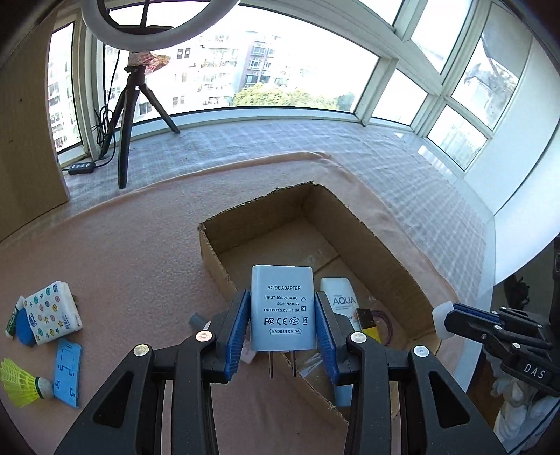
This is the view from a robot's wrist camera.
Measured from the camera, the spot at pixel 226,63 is 0.373m away.
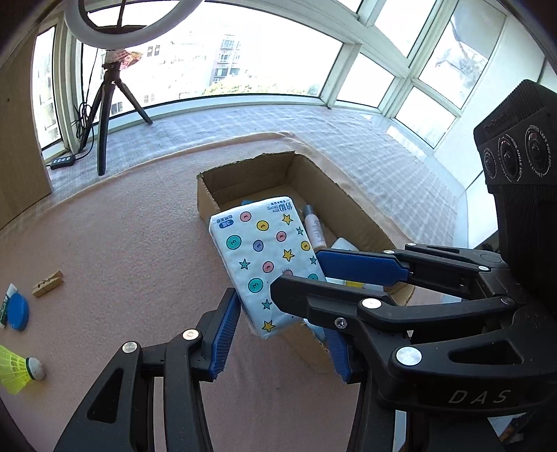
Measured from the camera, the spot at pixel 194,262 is 0.233m away.
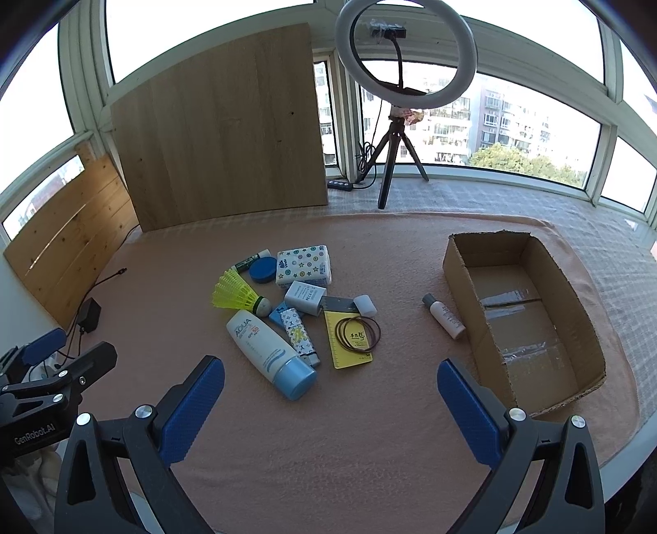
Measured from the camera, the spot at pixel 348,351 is 0.284m away.
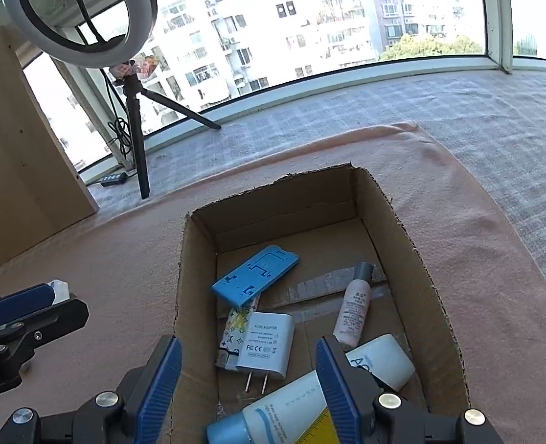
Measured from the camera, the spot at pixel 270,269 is 0.262m away.
